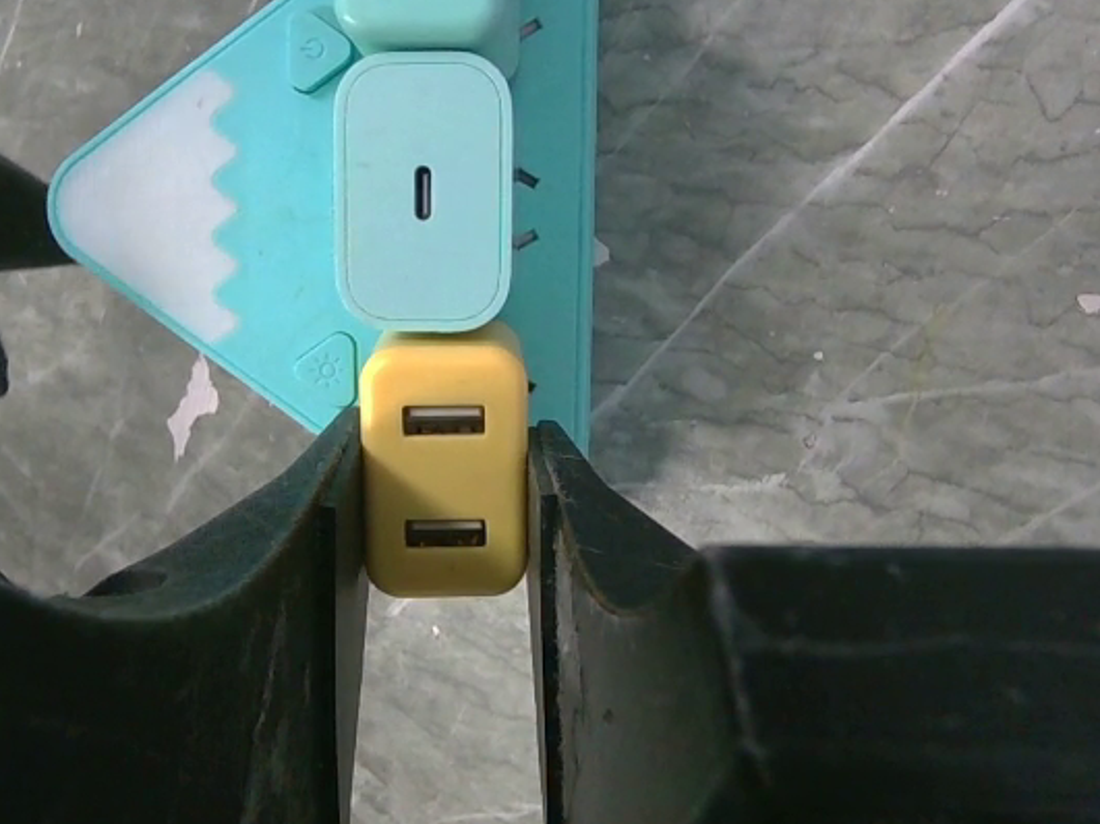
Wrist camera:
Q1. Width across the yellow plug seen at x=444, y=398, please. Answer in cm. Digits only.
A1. 2.5

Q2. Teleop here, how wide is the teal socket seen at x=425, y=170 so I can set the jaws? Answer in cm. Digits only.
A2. 2.7

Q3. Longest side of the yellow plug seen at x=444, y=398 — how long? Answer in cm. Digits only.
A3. 4.2

